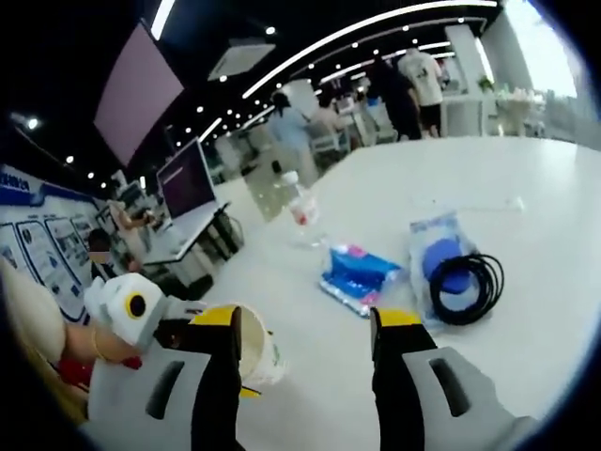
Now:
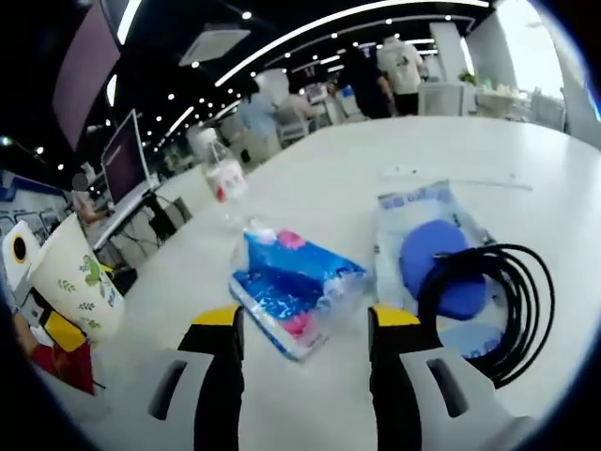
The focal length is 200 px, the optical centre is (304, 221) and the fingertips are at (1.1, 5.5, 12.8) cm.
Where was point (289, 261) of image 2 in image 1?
[363, 265]
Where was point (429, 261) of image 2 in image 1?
[438, 263]
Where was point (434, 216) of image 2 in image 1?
[443, 236]
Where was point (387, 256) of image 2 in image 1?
[415, 261]
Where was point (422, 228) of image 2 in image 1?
[435, 244]
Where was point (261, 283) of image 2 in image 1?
[341, 278]
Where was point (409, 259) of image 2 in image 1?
[428, 262]
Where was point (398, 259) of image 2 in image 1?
[422, 262]
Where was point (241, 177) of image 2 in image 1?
[316, 208]
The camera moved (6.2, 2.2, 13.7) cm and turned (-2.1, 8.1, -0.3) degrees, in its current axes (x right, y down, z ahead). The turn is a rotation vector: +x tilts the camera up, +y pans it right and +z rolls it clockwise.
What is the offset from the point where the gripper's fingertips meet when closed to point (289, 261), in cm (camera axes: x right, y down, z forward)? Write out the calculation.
Match in image 1: (363, 265)
Lens distortion: too large to triangulate
Estimated depth ≈ 16.7 cm
Right of the camera = (x - centre x) · depth / focal length = (289 - 304) · 16.7 / 200 = -1.3 cm
Down from the camera = (y - centre y) · depth / focal length = (261 - 221) · 16.7 / 200 = 3.3 cm
From the fingertips = (right, down, depth) - fingertips = (-1.3, 3.3, 16.7) - (1.1, 5.5, 12.8) = (-2.4, -2.2, 3.9) cm
If I closed now, would that point be between the fingertips? no
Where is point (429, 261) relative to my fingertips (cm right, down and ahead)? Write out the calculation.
Match in image 1: (438, 263)
Lens distortion: too large to triangulate
Estimated depth ≈ 14.2 cm
Right of the camera ≈ 10.6 cm
Down from the camera ≈ 3.4 cm
From the fingertips = (right, down, depth) - fingertips = (10.6, 3.4, 14.2) - (1.1, 5.5, 12.8) = (9.5, -2.1, 1.4) cm
If I closed now, would that point be between the fingertips? no
